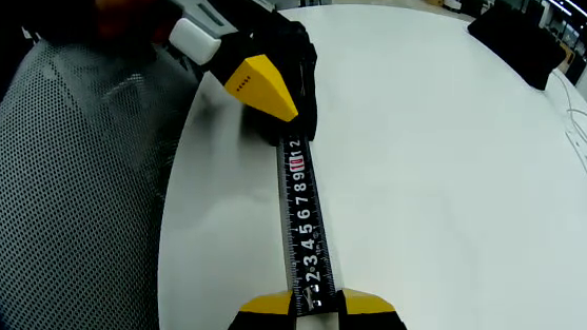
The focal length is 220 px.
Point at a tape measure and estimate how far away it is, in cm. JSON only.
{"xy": [308, 259], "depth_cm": 12.2}
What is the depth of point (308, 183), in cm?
14.4
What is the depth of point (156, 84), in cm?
19.4
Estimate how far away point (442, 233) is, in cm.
13.7
